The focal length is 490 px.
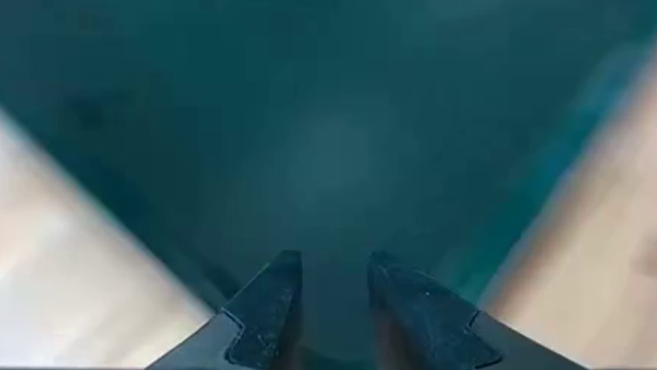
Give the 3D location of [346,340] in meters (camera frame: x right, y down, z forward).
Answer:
(0.010, 0.087, 0.273)

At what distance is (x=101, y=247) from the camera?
236 millimetres

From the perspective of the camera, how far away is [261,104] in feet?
0.904

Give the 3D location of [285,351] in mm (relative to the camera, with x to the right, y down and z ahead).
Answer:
(-6, 24, 69)

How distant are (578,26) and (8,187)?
0.389 m

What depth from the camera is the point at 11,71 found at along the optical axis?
0.758ft

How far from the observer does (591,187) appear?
0.353 m

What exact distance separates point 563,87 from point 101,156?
311mm

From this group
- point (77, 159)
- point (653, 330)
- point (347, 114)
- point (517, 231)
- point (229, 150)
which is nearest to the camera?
point (77, 159)

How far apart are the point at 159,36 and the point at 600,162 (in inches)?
12.26

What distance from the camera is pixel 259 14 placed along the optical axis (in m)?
0.283

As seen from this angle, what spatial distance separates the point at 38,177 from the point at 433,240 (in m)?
0.223

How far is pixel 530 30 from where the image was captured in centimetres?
35.3

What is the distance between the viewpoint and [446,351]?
6.6 centimetres

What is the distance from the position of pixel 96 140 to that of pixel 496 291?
25.3cm

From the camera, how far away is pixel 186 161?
256 millimetres

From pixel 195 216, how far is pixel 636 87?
1.128ft

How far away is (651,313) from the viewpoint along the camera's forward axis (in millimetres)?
355

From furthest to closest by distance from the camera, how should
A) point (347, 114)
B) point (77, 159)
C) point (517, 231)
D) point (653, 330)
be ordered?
point (653, 330), point (517, 231), point (347, 114), point (77, 159)

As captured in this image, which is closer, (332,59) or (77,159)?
(77,159)

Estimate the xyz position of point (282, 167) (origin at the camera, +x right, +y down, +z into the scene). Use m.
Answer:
(-0.027, -0.010, 0.275)

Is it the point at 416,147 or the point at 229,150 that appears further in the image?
the point at 416,147
